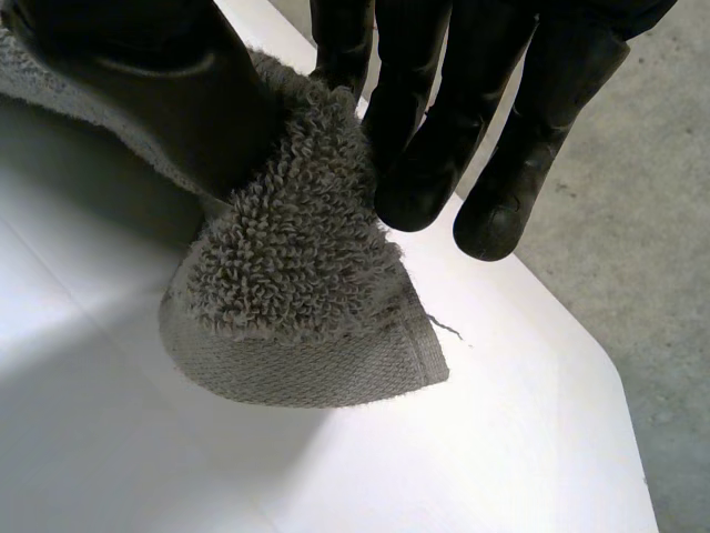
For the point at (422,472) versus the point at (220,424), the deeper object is the point at (422,472).
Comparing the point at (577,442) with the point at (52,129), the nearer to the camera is the point at (52,129).
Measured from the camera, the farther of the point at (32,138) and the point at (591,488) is the point at (591,488).
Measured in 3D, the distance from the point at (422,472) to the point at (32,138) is 250 millimetres.
